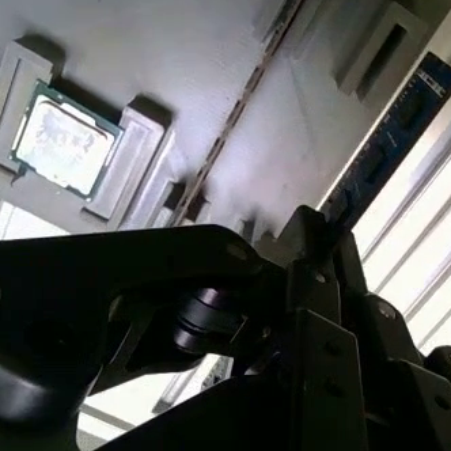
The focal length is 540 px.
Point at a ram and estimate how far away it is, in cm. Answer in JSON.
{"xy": [391, 137], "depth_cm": 13.4}
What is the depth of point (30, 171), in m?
0.23
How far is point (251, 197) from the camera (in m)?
0.24
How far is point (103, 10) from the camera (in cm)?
20.3
